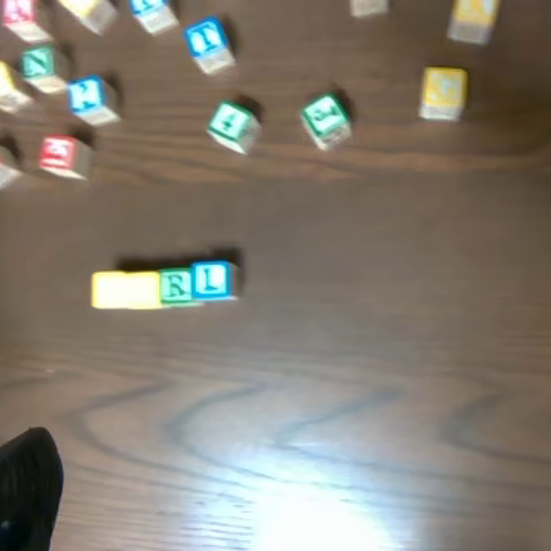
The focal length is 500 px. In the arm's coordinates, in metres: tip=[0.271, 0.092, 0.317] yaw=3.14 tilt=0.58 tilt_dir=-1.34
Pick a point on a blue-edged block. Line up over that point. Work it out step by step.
Blue-edged block: pixel (213, 274)
Where the gripper would land: (355, 368)
Offset right in the picture ≈ -0.114 m
Offset up in the picture ≈ 0.077 m
Picture right, in the arm's axes = (cos(yaw), sin(yaw)) = (cos(3.14), sin(3.14)) = (-1.000, 0.002)
Picture up, in the arm's axes = (-sin(yaw), cos(yaw)) = (-0.002, -1.000)
Move = offset right × picture right + offset up × picture up = -0.114 × (-1.000, 0.002) + 0.077 × (-0.002, -1.000) = (0.114, -0.077) m
New position = tip + move = (0.271, 0.092) + (0.114, -0.077) = (0.385, 0.015) m
Distance to move = √(0.114² + (-0.077)²) = 0.138 m
Lined up already (within 0.02 m)? 0.138 ≥ 0.02, so no
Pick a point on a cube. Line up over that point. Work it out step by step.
Cube: pixel (205, 37)
Where the gripper would land: (355, 368)
Offset right in the picture ≈ -0.123 m
Offset up in the picture ≈ 0.285 m
Picture right, in the arm's axes = (cos(yaw), sin(yaw)) = (cos(3.14), sin(3.14)) = (-1.000, 0.002)
Picture up, in the arm's axes = (-sin(yaw), cos(yaw)) = (-0.002, -1.000)
Move = offset right × picture right + offset up × picture up = -0.123 × (-1.000, 0.002) + 0.285 × (-0.002, -1.000) = (0.122, -0.285) m
New position = tip + move = (0.271, 0.092) + (0.122, -0.285) = (0.393, -0.193) m
Distance to move = √(0.122² + (-0.285)²) = 0.310 m
Lined up already (within 0.02 m)? 0.310 ≥ 0.02, so no
